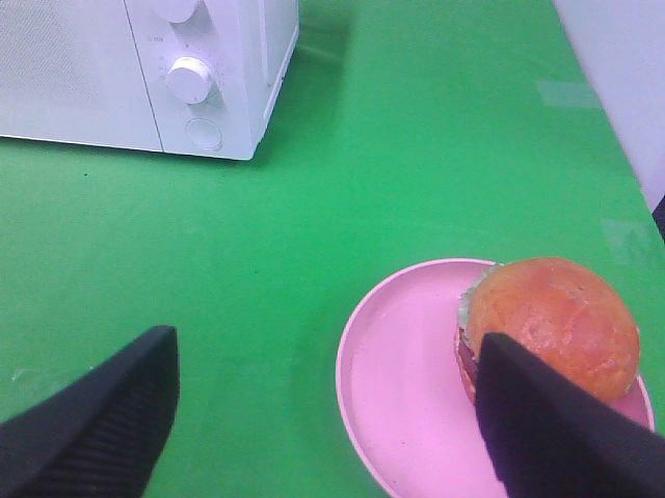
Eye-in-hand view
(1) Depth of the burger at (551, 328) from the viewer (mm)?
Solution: ~287 mm
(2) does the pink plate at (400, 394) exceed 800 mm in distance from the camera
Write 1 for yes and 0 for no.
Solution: 0
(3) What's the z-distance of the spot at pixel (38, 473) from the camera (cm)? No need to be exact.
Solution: ~6 cm
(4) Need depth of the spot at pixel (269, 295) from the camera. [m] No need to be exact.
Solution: ~0.43 m
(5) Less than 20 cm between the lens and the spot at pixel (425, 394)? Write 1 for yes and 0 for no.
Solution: 0
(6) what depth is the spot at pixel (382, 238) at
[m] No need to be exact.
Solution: ~0.47 m
